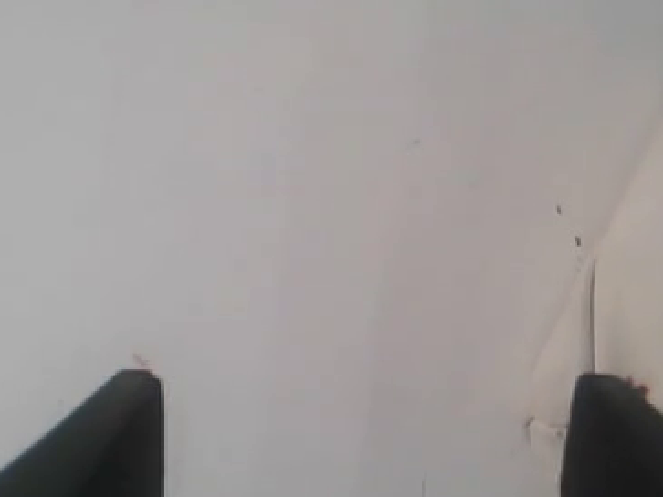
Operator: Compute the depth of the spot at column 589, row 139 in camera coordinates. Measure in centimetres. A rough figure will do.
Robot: 25 centimetres
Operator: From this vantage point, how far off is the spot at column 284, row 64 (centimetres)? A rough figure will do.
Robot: 25 centimetres
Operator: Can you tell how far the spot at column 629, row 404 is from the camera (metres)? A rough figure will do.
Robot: 0.11 metres
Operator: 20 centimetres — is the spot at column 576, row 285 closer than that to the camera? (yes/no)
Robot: No
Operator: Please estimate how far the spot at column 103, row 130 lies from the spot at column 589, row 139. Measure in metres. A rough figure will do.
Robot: 0.14 metres
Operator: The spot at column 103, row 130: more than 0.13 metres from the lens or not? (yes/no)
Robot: Yes
